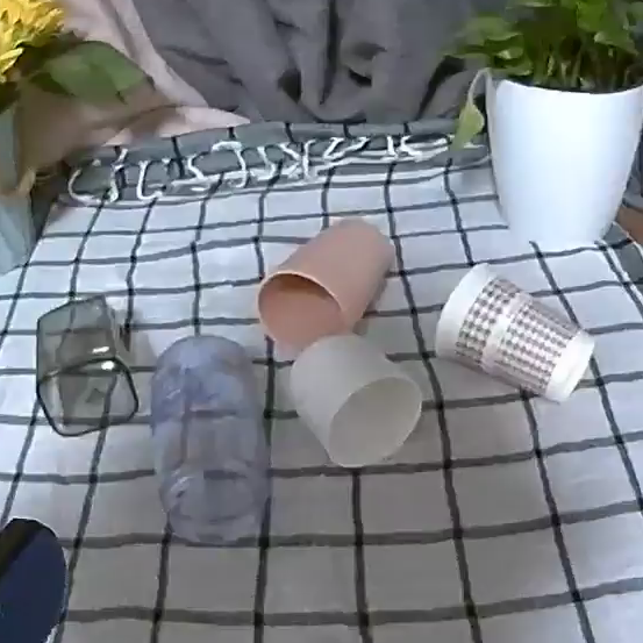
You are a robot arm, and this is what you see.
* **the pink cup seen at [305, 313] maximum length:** 120 mm
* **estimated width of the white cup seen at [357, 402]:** 86 mm
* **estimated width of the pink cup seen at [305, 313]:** 65 mm
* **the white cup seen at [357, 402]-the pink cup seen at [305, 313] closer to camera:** the white cup
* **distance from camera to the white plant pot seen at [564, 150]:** 550 mm
